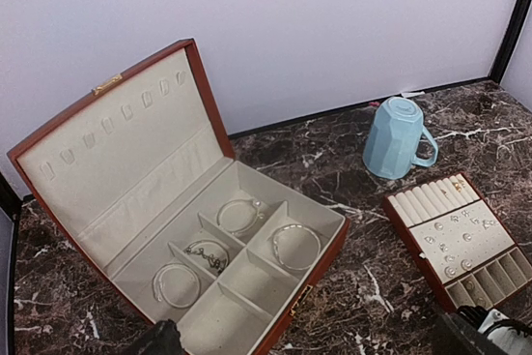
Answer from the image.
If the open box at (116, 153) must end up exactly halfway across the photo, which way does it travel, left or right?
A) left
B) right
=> B) right
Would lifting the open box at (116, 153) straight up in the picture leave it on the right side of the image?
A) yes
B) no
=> B) no
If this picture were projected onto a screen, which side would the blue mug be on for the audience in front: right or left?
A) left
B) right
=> B) right
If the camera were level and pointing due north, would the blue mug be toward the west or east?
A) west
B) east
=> B) east
